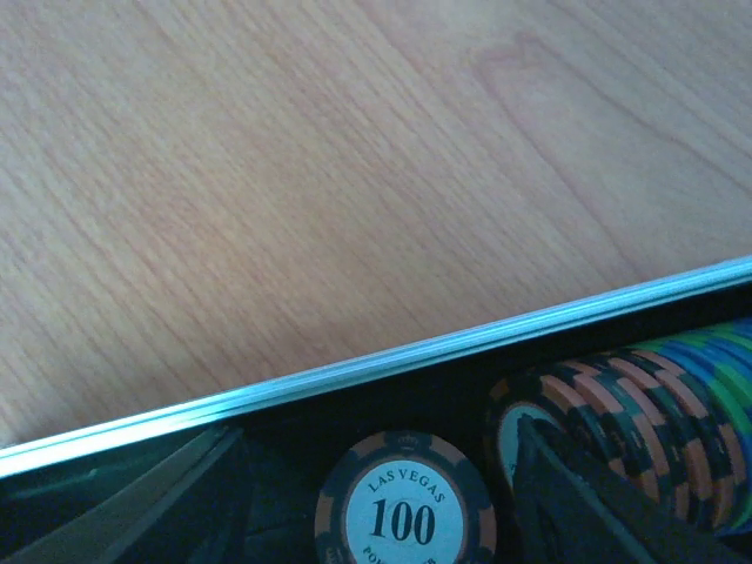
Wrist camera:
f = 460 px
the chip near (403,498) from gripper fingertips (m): 0.01
